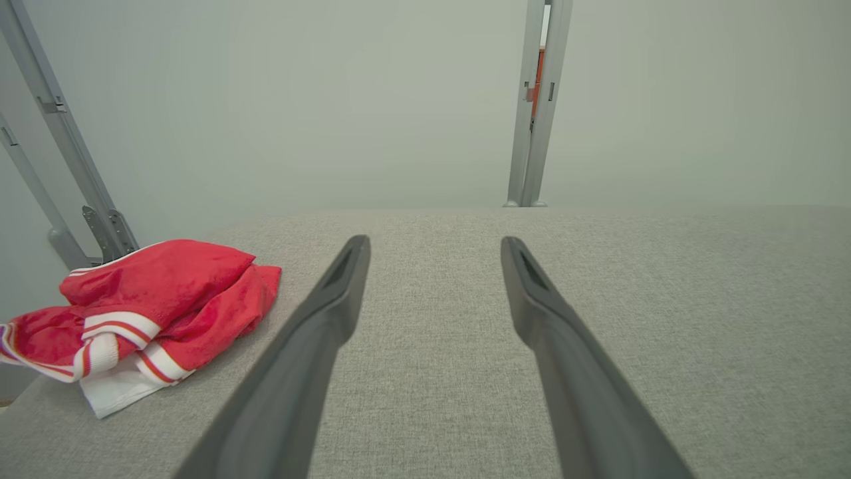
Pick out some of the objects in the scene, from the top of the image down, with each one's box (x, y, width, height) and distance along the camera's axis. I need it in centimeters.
1. metal frame post: [505, 0, 40, 207]; 58.5 cm
2. metal frame post: [520, 0, 53, 206]; 58.6 cm
3. red velvet garment: [0, 240, 281, 144]; 22.8 cm
4. white cloth: [79, 355, 89, 64]; 20.6 cm

